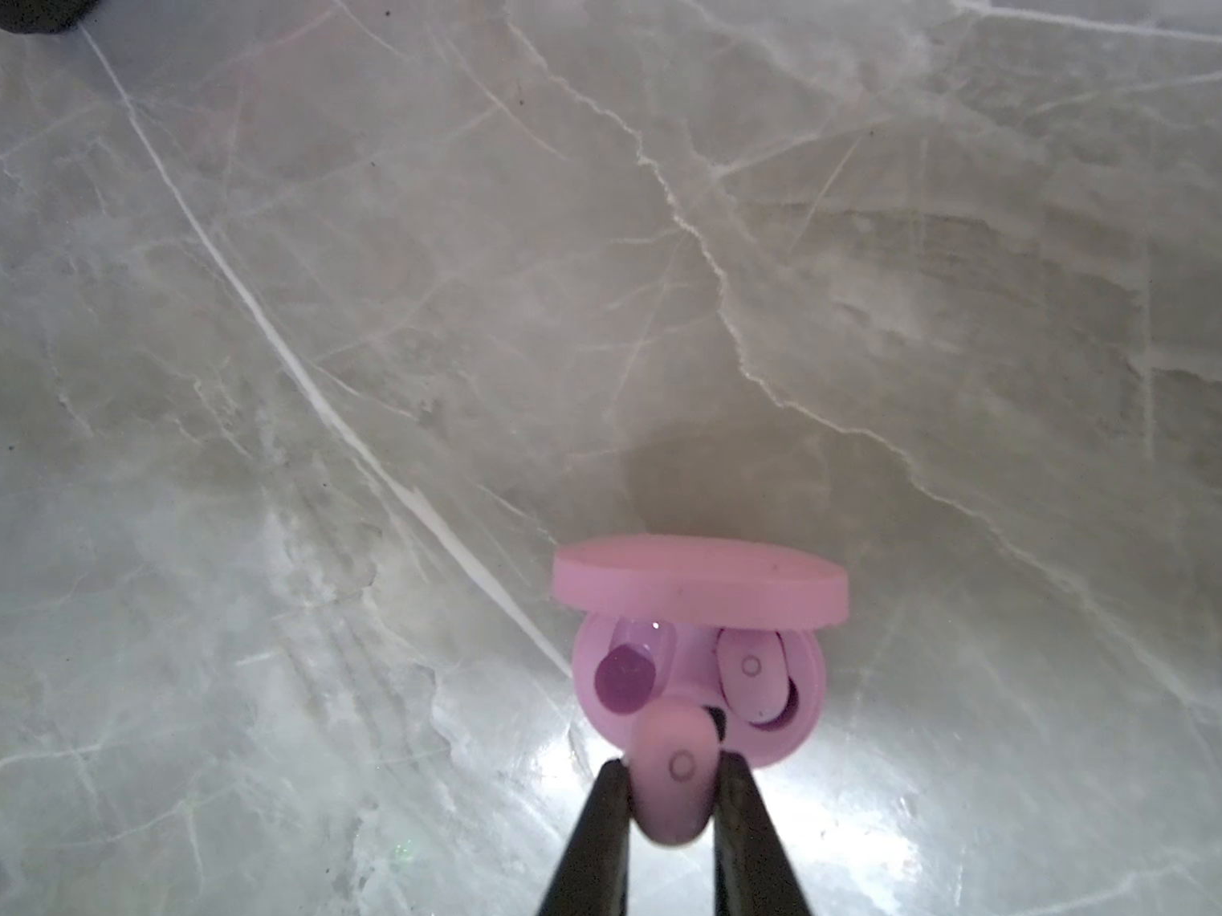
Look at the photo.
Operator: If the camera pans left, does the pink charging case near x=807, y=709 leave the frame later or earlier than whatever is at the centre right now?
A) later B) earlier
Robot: B
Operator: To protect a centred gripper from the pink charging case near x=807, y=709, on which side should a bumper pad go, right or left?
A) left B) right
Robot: B
